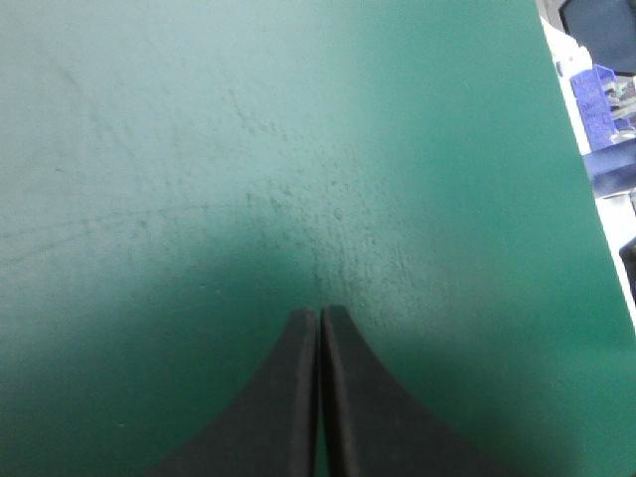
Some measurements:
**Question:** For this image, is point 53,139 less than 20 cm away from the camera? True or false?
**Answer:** False.

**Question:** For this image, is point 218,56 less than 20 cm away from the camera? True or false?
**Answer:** False.

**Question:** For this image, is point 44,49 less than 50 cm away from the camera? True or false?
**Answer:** True.

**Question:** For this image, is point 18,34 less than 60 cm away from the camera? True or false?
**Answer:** True.

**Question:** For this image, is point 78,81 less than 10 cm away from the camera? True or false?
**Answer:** False.

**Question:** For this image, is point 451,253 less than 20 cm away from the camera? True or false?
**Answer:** False.

